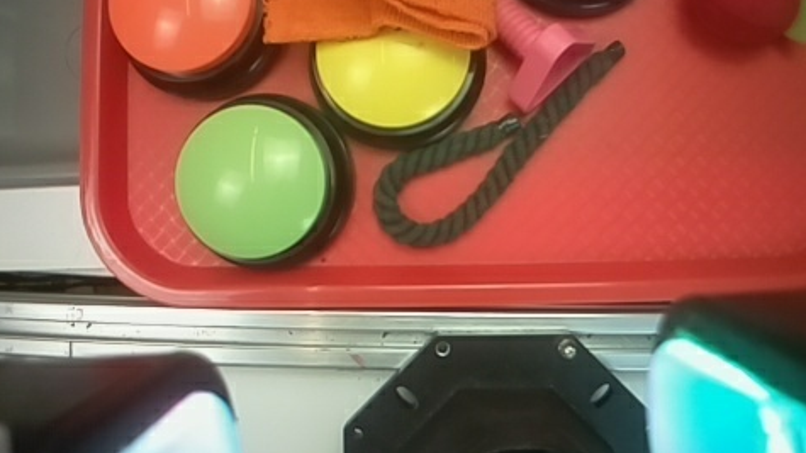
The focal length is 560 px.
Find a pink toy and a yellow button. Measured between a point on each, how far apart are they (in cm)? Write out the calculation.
Pink toy: pixel (540, 63), depth ≈ 24.7 cm
Yellow button: pixel (396, 80), depth ≈ 24.9 cm
Offset in the image plane ≈ 6.4 cm
Depth offset = 24.9 - 24.7 = 0.2 cm
Distance = √(offset in the image plane² + depth offset²) = √(6.4² + 0.2²) = 6.4 cm
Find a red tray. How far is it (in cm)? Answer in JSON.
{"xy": [735, 195], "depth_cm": 28.7}
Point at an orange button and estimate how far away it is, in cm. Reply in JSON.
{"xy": [184, 0], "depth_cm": 25.0}
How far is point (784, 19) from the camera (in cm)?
25.4
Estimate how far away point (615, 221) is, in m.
0.284
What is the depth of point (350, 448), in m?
0.261
